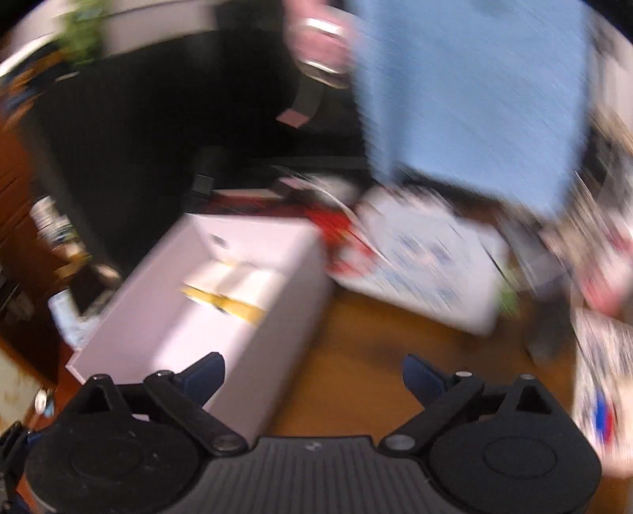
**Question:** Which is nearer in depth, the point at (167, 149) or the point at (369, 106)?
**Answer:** point at (369, 106)

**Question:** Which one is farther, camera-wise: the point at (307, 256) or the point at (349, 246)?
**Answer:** point at (349, 246)

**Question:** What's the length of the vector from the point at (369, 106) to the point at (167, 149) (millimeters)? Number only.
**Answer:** 325

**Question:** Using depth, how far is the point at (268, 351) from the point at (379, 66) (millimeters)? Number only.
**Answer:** 353

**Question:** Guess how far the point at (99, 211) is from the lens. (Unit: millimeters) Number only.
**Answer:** 342

